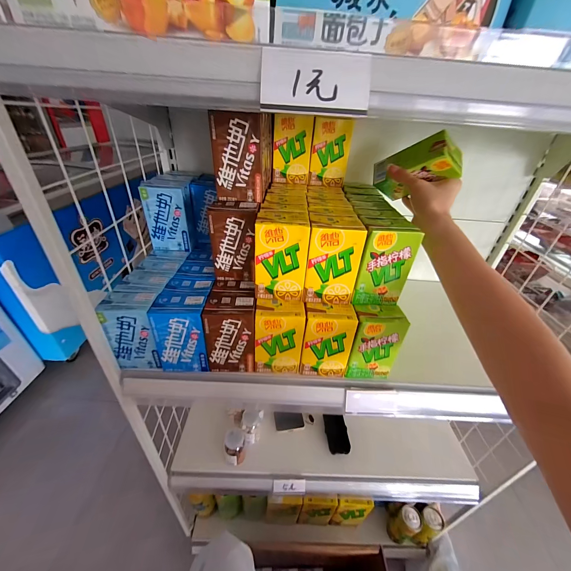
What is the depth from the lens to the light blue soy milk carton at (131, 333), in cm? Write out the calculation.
Opposite edges: (129, 292), (129, 369)
Real span parallel to the image plane ≈ 10.6 cm
Span in the image = 369 - 292 = 77 px
Focal length ≈ 250 px
Depth = focal length · real span / span in the image = 250 · 10.6 / 77 = 34.4 cm
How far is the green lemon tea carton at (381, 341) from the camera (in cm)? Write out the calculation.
Opposite edges: (377, 305), (377, 378)
Real span parallel to the image plane ≈ 10.3 cm
Span in the image = 378 - 305 = 73 px
Depth = focal length · real span / span in the image = 250 · 10.3 / 73 = 35.3 cm
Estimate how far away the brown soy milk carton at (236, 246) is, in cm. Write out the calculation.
Opposite edges: (233, 201), (229, 280)
Real span parallel to the image plane ≈ 11.2 cm
Span in the image = √((233 - 229)² + (280 - 201)²) = 79 px
Depth = focal length · real span / span in the image = 250 · 11.2 / 79 = 35.4 cm
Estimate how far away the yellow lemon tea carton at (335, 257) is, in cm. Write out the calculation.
Opposite edges: (340, 215), (333, 304)
Real span parallel to the image plane ≈ 11.7 cm
Span in the image = √((340 - 333)² + (304 - 215)²) = 89 px
Depth = focal length · real span / span in the image = 250 · 11.7 / 89 = 32.9 cm
